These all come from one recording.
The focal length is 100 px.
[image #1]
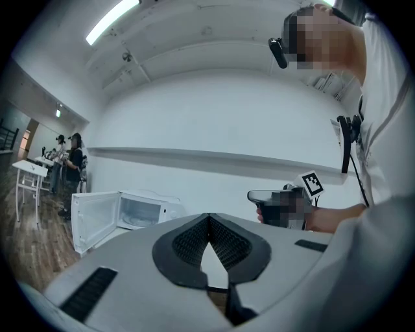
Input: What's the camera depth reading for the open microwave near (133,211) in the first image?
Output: 69.8 cm.
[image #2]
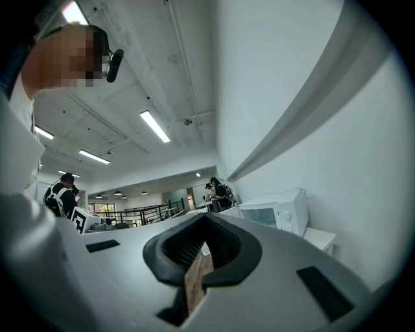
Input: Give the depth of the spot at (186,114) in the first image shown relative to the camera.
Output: 103.8 cm.
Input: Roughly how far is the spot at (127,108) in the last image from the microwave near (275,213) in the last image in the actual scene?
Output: 325.2 cm.
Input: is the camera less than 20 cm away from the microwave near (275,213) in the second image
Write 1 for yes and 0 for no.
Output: 0
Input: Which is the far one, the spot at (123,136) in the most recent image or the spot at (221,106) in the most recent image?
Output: The spot at (123,136) in the most recent image.
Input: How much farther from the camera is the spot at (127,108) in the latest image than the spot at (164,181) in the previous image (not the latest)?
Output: 80.3 cm.
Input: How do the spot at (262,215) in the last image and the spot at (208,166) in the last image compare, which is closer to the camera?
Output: The spot at (262,215) in the last image.
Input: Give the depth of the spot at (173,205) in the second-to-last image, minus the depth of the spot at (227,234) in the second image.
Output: 55.5 cm.
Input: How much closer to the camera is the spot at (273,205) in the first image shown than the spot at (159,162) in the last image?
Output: 354.0 cm.
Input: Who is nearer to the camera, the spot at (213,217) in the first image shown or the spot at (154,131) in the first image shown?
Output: The spot at (213,217) in the first image shown.
